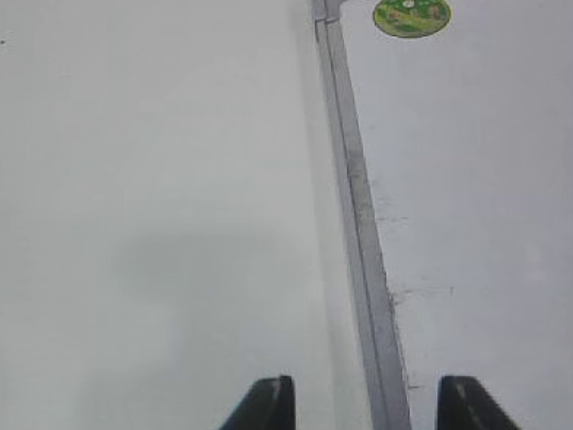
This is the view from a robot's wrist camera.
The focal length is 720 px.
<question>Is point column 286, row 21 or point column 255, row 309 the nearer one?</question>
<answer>Point column 255, row 309.</answer>
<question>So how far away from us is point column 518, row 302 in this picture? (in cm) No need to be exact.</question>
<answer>35 cm.</answer>
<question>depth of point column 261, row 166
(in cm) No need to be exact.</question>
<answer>43 cm.</answer>
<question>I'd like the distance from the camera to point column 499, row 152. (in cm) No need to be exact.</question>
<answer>42 cm.</answer>
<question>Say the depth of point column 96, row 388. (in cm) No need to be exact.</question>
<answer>35 cm.</answer>
